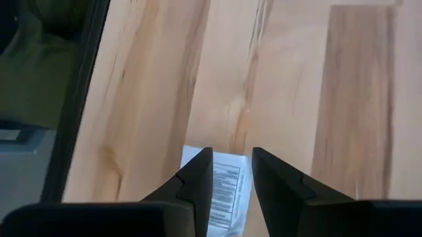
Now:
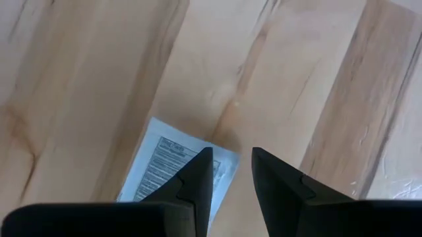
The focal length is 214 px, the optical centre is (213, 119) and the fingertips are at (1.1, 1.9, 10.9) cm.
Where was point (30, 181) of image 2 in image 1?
[118, 196]
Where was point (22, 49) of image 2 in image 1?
[109, 109]
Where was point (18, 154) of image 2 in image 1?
[111, 175]
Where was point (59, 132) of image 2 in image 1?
[133, 157]
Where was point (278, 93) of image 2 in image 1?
[278, 95]
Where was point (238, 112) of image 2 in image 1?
[250, 117]
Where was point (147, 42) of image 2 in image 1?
[178, 83]
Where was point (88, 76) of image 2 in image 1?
[146, 116]
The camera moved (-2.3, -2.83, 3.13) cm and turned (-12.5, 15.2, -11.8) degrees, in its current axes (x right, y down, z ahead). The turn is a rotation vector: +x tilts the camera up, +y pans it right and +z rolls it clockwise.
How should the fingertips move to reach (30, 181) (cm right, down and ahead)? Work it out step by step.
Match in image 1: (118, 196)
Lens distortion: small
Without the rotation = (118, 196) rotated by (12.5, -15.2, 11.8) degrees = (34, 126)
Shift in y = 126 - 181 = -55 px
Pixels from centre = 126 - 119 = 7 px
Depth = (focal length * move down - pixels from centre * move ahead) / shift = (214 * (-2.83) - 7 * 3.13) / (-55) = (-605.62 - 21.91) / (-55) = -627.53 / (-55) = 11.4 cm
Right of the camera ≈ -9.9 cm
Down from the camera ≈ 3.4 cm
Offset = (right, down, depth) - fingertips = (-9.9, 3.4, 11.4) - (1.1, 1.9, 10.9) = (-11.0, 1.5, 0.5) cm
Would closing now pinch that exact spot? no
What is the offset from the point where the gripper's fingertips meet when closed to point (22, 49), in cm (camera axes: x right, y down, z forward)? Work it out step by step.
Match in image 1: (109, 109)
Lens distortion: small
Without the rotation = (109, 109) rotated by (12.5, -15.2, 11.8) degrees = (29, 20)
Shift in y = 20 - 49 = -29 px
Pixels from centre = 20 - 119 = -99 px
Depth = (focal length * move down - pixels from centre * move ahead) / shift = (214 * (-2.83) - (-99) * 3.13) / (-29) = (-605.62 - (-309.87)) / (-29) = -295.75 / (-29) = 10.2 cm
Right of the camera = (x - centre x) * depth / focal length = (22 - 213) * 10.2 / 214 = -9.1 cm
Down from the camera = (y - centre y) * depth / focal length = (49 - 119) * 10.2 / 214 = -3.3 cm
Offset = (right, down, depth) - fingertips = (-9.1, -3.3, 10.2) - (1.1, 1.9, 10.9) = (-10.2, -5.2, -0.7) cm
Would closing now pinch that exact spot? no
